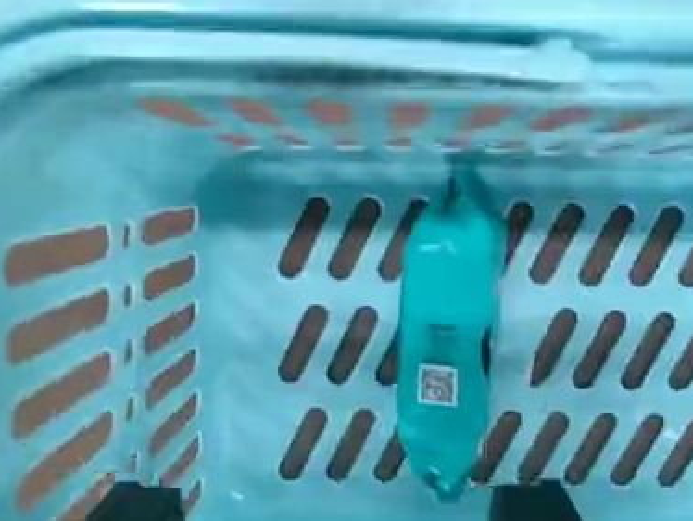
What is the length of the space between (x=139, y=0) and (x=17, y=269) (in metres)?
0.077

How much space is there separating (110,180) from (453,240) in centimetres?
11.9

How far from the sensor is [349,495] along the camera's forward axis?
328mm

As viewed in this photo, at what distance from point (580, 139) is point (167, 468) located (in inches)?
7.46

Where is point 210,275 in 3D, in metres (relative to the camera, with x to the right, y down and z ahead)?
(-0.057, 0.006, 0.306)

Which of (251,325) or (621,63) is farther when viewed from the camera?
(251,325)

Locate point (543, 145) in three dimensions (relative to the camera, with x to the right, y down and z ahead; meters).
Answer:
(0.070, -0.040, 0.249)

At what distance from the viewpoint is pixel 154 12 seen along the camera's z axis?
0.127 metres

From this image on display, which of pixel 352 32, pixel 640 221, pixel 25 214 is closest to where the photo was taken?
pixel 352 32

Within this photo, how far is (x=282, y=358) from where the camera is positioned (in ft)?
1.048

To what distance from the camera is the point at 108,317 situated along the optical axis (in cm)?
22.1

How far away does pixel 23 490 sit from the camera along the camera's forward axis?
0.180m

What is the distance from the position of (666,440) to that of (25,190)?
0.924 ft

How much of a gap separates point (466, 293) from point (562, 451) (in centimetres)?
10.8

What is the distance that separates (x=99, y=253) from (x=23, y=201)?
1.83 inches

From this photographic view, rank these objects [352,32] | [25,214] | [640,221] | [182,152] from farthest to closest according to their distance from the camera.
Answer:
[640,221]
[182,152]
[25,214]
[352,32]

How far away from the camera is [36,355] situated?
18.3cm

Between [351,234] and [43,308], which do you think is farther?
[351,234]

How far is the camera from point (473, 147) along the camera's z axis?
26.7 cm

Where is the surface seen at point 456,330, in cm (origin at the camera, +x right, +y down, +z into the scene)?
(4.1, 2.6, 26.6)

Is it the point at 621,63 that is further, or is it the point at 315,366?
the point at 315,366

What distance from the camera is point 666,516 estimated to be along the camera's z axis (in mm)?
319

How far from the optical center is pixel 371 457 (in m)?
0.325
